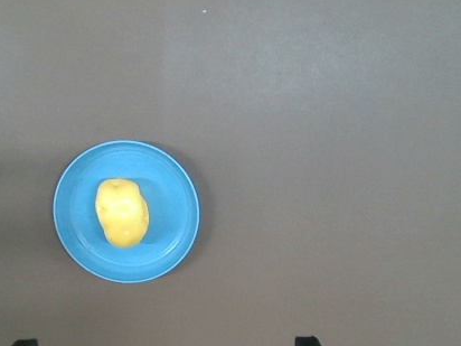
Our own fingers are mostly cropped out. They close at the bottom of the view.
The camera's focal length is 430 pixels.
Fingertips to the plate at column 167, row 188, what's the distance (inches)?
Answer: 17.1in
